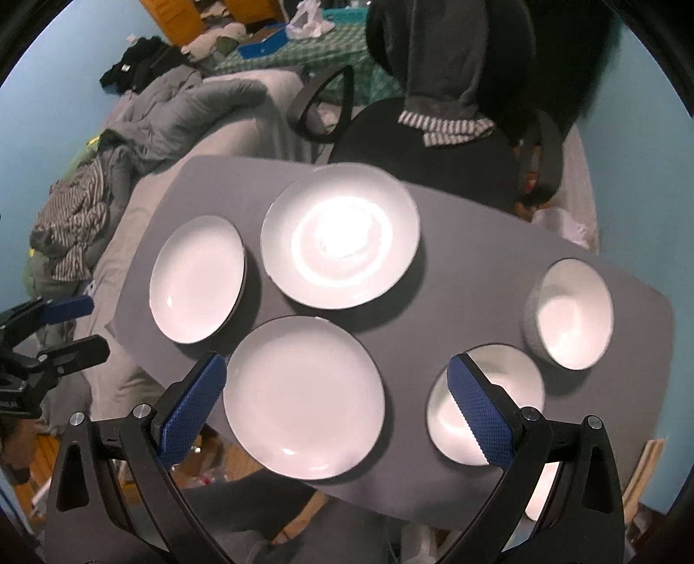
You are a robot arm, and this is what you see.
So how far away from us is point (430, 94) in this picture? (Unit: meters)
0.556 m.

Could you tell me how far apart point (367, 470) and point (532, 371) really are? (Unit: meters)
0.192 m.

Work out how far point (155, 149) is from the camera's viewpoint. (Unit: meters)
0.733 m.

